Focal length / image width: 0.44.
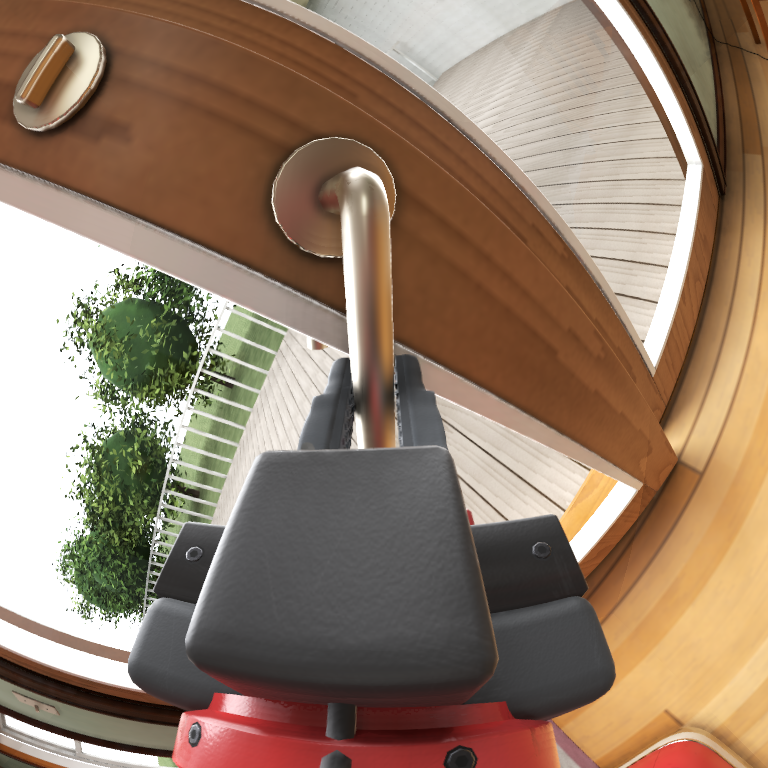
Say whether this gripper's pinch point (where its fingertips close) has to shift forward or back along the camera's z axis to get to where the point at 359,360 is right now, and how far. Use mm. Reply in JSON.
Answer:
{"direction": "back", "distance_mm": 41}

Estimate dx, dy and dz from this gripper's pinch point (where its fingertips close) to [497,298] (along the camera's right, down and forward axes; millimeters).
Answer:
(77, -49, 37)

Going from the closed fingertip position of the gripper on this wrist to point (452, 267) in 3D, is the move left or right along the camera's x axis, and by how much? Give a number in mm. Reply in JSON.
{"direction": "right", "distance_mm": 43}

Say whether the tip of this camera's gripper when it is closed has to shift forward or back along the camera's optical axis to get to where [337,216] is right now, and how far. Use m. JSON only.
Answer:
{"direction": "back", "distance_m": 0.025}

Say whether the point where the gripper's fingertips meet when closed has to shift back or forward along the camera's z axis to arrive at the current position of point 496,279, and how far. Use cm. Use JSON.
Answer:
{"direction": "forward", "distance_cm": 3.1}

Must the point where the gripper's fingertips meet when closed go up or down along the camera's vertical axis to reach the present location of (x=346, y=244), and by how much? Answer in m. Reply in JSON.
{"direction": "up", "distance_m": 0.042}

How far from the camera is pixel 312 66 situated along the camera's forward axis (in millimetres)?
180

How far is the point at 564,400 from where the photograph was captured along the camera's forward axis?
28.0cm

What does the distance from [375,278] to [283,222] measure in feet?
0.20

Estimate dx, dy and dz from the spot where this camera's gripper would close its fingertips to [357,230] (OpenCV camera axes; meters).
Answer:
(-0.005, -0.044, -0.064)

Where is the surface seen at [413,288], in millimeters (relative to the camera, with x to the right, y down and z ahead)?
(16, -53, 183)

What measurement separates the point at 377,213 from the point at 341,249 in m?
0.05

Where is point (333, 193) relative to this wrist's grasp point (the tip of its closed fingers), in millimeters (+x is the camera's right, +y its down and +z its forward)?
(-15, -65, -57)

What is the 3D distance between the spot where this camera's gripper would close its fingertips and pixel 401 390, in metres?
0.04

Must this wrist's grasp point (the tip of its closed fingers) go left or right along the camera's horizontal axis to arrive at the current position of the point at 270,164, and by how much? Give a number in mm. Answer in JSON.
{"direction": "left", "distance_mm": 49}

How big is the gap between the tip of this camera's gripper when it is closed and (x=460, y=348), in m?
0.07

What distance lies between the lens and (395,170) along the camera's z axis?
0.493ft

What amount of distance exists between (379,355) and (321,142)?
10.2 centimetres

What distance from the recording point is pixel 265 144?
12.3cm

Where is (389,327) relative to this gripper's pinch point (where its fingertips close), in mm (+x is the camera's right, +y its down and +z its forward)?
(6, -14, -45)
